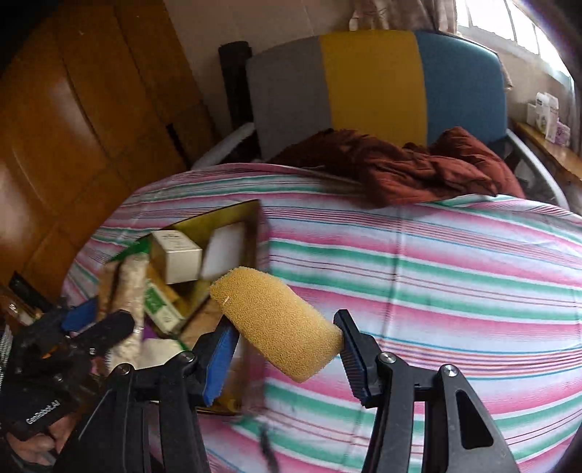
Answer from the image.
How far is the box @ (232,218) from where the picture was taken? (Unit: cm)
The camera is 34.0 centimeters from the box @ (232,218).
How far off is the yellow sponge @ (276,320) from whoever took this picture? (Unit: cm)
Looks like 9.6 centimeters.
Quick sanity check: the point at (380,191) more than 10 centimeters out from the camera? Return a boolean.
True
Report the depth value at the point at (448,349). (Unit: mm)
The camera is 167 millimeters from the point at (448,349).
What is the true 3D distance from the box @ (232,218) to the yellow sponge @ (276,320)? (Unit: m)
Roughly 0.271 meters in a straight line.
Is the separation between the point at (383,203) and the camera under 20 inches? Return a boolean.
True
